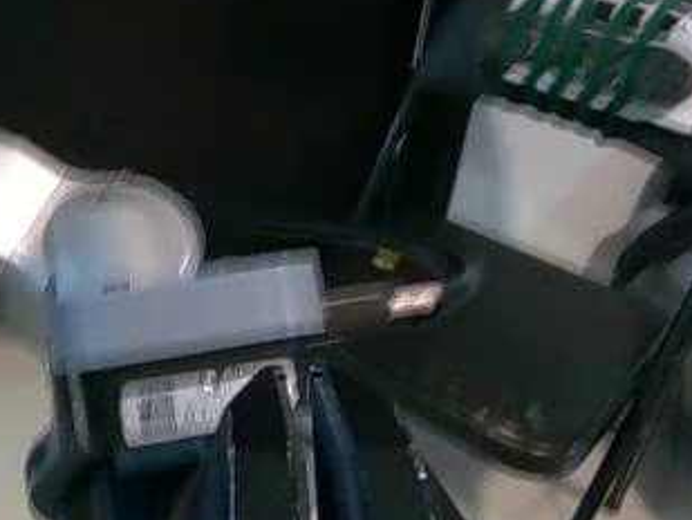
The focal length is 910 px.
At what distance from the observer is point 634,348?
992 millimetres

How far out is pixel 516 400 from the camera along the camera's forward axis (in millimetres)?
903

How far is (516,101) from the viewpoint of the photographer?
102.0 centimetres

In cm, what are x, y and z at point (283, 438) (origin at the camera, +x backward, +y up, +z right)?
(-8.9, -1.8, -0.6)

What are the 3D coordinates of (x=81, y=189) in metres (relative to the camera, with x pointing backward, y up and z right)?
(-0.256, 0.021, -0.078)

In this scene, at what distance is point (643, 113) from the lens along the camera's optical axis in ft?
3.133

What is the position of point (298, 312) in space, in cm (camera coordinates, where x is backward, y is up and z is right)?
(-17.0, -1.0, -0.9)

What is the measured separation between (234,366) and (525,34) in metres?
0.914

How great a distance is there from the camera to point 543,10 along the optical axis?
40.00 inches

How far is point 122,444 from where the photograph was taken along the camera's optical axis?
16.7 centimetres

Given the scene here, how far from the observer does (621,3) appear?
0.999 meters

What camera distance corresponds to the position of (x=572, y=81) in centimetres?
99.3

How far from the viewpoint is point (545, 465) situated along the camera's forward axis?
868 millimetres
